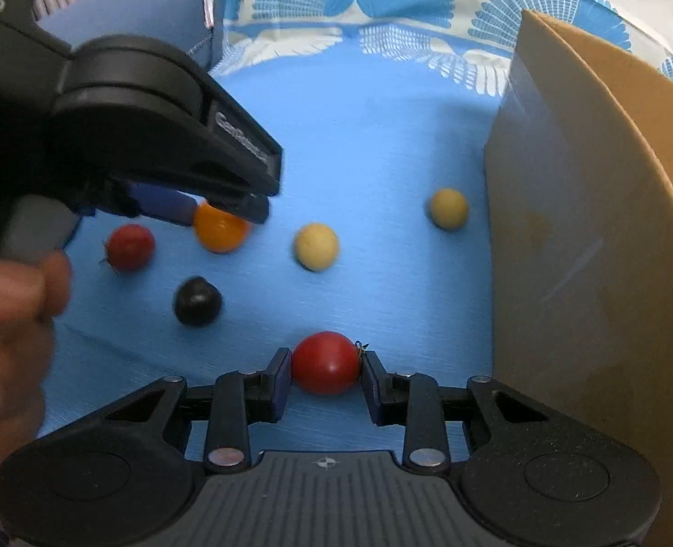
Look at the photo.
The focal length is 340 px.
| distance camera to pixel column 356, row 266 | 0.204 meters |
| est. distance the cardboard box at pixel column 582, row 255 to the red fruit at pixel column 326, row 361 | 0.108 meters |
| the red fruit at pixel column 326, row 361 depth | 0.130 meters |
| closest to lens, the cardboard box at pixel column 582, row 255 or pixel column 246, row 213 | The cardboard box at pixel column 582, row 255 |
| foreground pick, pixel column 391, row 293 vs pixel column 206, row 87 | Pixel column 206, row 87 |
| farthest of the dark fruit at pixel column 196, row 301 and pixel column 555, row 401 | The dark fruit at pixel column 196, row 301 |
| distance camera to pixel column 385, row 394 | 0.097 meters |
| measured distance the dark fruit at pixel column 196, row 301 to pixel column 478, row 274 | 0.166 meters |
